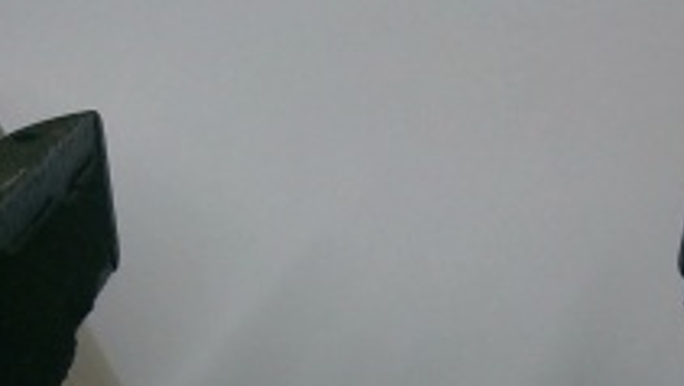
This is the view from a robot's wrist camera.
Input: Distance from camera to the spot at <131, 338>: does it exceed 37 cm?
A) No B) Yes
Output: A
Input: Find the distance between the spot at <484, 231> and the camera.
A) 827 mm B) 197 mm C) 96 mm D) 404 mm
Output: B
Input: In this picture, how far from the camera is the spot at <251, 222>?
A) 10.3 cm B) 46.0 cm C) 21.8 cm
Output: C
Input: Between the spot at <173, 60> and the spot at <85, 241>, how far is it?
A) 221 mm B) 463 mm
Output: A
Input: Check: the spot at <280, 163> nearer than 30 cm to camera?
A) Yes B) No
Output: A
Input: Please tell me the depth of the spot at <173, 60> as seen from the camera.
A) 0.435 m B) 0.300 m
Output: B
